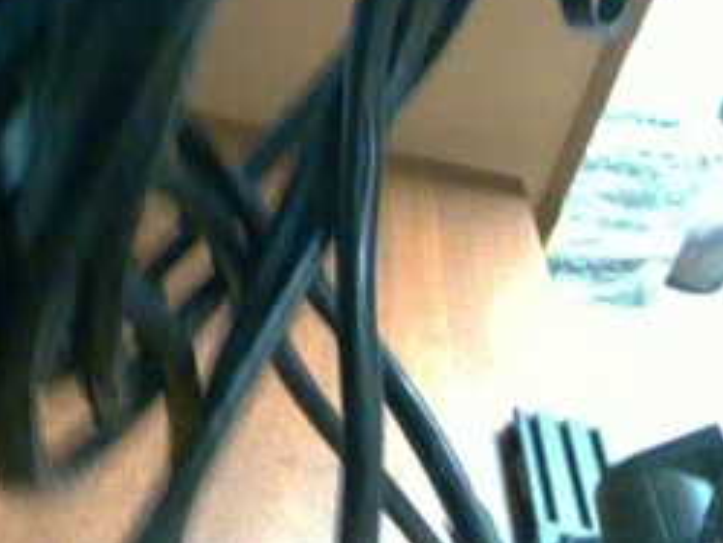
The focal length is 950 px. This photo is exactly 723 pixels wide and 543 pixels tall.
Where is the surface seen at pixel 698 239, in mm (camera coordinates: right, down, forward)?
(842, -87, 2478)

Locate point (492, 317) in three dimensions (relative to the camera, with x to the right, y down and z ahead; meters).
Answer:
(0.099, 0.034, 0.754)

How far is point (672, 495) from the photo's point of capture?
1.335 feet

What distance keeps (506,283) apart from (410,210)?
11.3 cm

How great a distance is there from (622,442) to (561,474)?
0.208 feet

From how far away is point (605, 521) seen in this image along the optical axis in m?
0.42

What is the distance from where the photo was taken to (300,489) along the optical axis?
0.57 m

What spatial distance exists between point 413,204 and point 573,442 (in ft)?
0.98

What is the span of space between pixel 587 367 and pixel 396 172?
0.28m

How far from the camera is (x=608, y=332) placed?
234.2 cm

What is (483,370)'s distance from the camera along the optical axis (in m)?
0.70

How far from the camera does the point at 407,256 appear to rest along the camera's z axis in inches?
31.23

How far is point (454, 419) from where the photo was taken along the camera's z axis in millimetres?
651

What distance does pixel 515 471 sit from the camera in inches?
24.61

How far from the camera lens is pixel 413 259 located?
0.80 meters

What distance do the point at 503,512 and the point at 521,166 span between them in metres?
0.43

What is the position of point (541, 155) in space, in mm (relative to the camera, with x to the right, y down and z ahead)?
(173, -115, 934)
